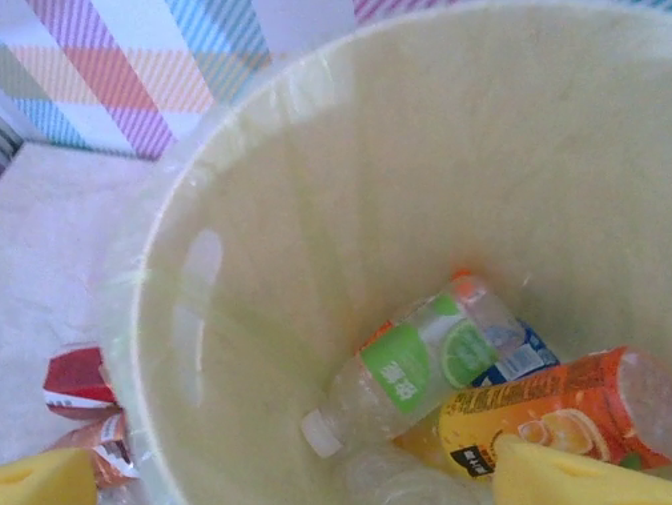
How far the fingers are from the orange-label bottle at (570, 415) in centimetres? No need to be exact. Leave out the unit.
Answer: 24
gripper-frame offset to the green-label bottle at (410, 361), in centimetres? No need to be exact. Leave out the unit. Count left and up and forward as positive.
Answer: -8, -13, 22
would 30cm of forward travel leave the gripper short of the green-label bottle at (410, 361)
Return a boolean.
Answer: false
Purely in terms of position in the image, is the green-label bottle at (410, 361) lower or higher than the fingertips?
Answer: higher
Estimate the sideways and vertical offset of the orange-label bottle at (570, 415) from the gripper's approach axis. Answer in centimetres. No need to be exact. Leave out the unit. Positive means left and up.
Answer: -15, -12
